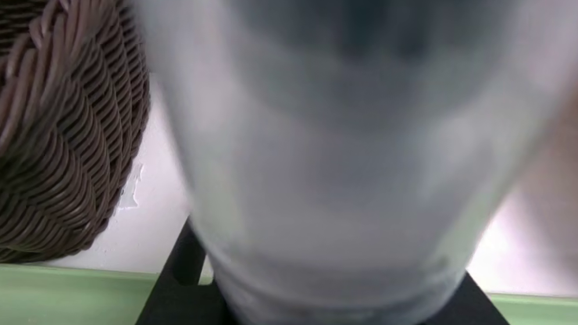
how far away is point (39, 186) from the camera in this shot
12.9 centimetres
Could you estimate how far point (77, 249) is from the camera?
17.5 centimetres
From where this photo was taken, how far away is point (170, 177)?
20.9 centimetres
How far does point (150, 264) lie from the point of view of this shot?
17.3 centimetres
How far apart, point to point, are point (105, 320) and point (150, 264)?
3.0 centimetres
